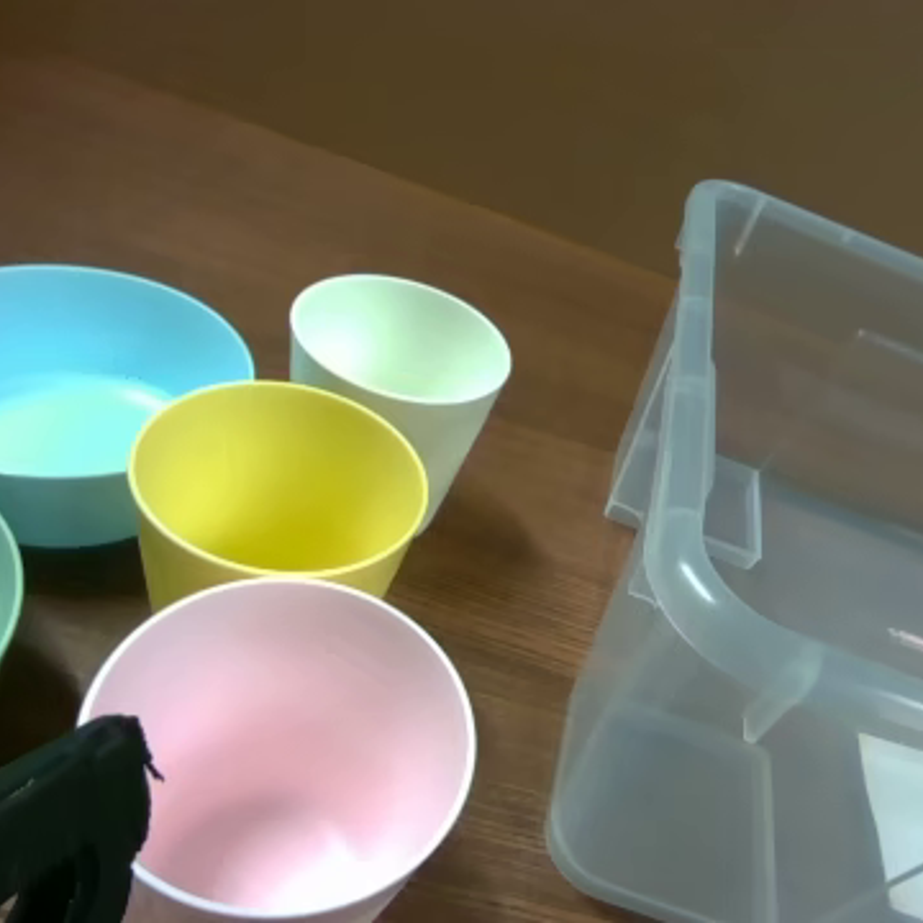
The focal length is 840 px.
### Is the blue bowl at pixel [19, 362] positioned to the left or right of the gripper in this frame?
Left, as far as I can tell.

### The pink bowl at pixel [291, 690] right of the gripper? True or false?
false

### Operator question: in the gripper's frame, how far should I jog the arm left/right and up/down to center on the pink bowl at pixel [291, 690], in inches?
Move 2.5 in left and 2.7 in down.

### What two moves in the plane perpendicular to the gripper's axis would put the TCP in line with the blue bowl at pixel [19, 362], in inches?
Move 8.0 in left and 1.2 in down.

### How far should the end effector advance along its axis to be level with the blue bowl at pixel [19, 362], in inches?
9.0 in forward.

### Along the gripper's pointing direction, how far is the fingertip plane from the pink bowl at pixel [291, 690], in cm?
Around 8.9 cm to go.

